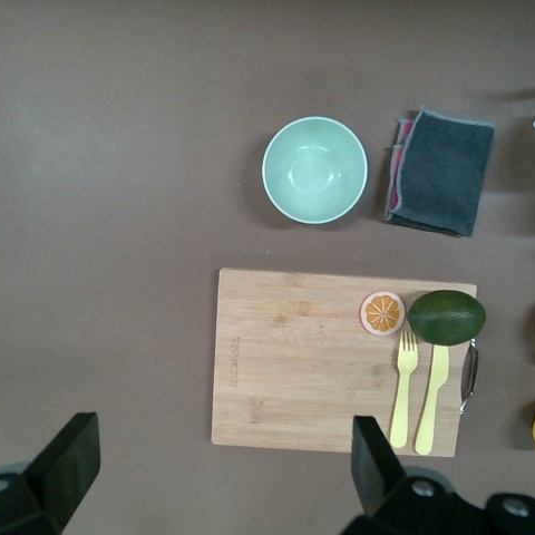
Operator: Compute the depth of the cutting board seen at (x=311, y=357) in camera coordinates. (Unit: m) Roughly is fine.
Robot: 0.56 m
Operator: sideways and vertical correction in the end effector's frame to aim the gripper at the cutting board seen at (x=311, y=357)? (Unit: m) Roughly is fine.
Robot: 0.08 m to the right / 0.10 m down
